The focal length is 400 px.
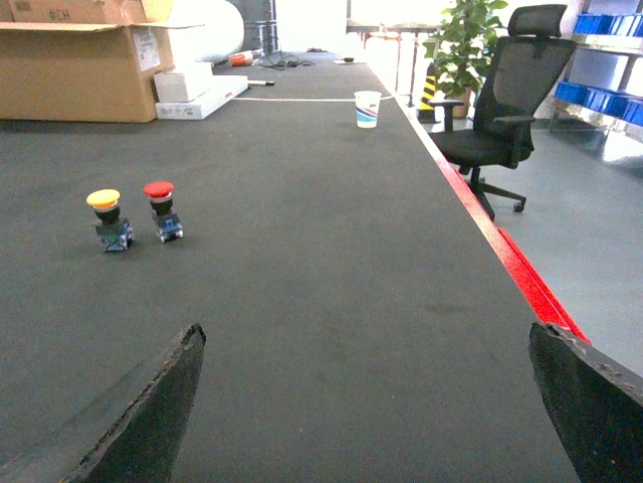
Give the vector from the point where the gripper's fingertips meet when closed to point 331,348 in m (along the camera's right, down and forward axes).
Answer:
(-0.006, 0.075, 0.300)

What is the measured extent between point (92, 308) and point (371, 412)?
328 mm

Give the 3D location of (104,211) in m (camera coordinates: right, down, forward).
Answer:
(-0.289, -0.049, 0.523)

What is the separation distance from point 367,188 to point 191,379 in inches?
27.47

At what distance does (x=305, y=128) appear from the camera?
112.0 centimetres

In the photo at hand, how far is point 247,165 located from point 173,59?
0.669 m

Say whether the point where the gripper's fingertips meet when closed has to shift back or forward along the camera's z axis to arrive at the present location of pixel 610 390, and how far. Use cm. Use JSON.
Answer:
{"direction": "back", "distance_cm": 2.5}

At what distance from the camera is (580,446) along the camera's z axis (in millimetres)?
84

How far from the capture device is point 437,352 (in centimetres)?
39.8

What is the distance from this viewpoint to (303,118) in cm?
122.5

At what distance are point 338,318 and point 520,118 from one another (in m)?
1.982

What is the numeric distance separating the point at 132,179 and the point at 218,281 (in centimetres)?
42.6

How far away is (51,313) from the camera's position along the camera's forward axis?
17.54 inches

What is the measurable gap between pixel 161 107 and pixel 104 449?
1288 mm

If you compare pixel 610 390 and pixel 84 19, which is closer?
pixel 610 390

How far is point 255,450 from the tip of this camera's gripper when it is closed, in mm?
260

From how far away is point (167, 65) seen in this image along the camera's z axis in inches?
49.01

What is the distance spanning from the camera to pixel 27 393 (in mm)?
354

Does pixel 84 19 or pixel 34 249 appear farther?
pixel 84 19

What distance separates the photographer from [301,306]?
45.8cm

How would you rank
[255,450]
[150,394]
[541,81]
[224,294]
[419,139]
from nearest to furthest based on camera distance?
[150,394]
[255,450]
[224,294]
[419,139]
[541,81]

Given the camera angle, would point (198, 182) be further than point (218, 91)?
No

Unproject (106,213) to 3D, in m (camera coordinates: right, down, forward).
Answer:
(-0.288, -0.047, 0.525)

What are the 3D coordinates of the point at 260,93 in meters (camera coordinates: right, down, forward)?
(-0.261, -0.608, 1.564)

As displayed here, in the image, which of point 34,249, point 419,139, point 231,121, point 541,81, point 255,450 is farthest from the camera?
point 541,81

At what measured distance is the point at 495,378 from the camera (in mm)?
372

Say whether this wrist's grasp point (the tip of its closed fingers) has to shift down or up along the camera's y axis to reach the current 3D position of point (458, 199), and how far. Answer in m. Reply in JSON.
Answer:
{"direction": "up", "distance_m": 0.114}
